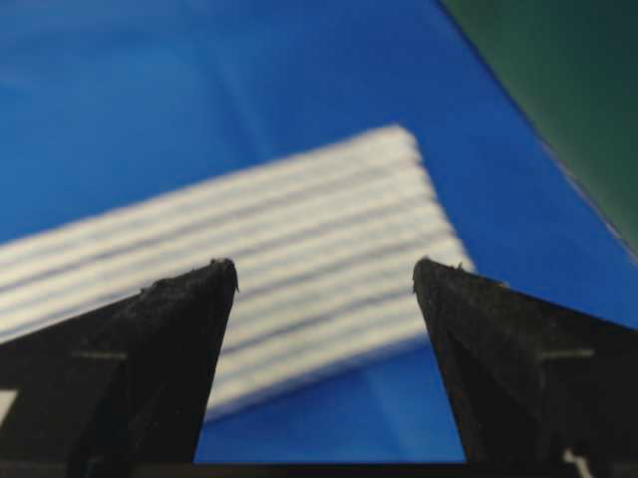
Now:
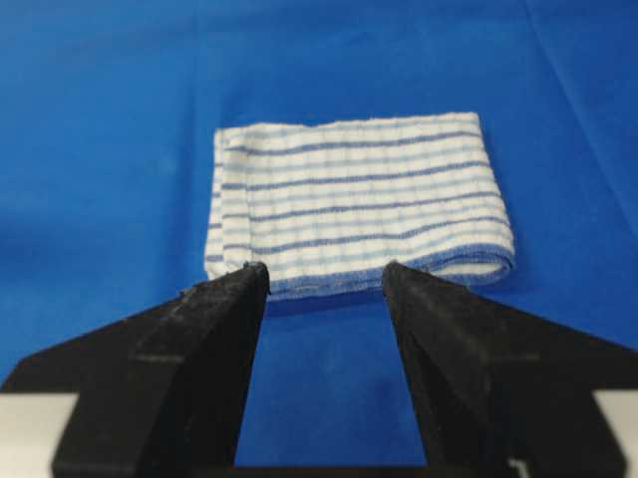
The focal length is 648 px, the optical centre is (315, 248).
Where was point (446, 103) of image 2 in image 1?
[118, 187]
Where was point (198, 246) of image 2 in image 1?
out of view
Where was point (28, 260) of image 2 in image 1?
out of view
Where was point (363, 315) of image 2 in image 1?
out of view
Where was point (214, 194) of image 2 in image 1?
out of view
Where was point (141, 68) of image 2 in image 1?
out of view
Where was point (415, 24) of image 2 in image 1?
[68, 80]
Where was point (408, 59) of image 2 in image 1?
[66, 133]
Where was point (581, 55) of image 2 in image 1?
[262, 86]
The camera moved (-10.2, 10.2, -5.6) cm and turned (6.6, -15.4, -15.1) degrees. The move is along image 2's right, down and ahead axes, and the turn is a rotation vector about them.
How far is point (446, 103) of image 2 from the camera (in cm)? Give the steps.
Same point in image 1: (118, 187)
Lens distortion: small
With the camera's turn undone = (118, 187) rotated by (-6.6, 15.4, 15.1) degrees = (309, 238)
Disparity in x = 309 - 446 = -137 px
Pixels from centre = 309 - 315 = -6 px
Depth = (focal length * move right - pixels from centre * move ahead) / disparity = (648 * (-10.2) - (-6) * (-5.6)) / (-137) = (-6609.6 - 33.6) / (-137) = -6643.2 / (-137) = 48.5 cm
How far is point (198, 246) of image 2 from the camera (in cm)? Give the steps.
Same point in image 1: out of view, so can't triangulate
Estimated depth ≈ 40.5 cm
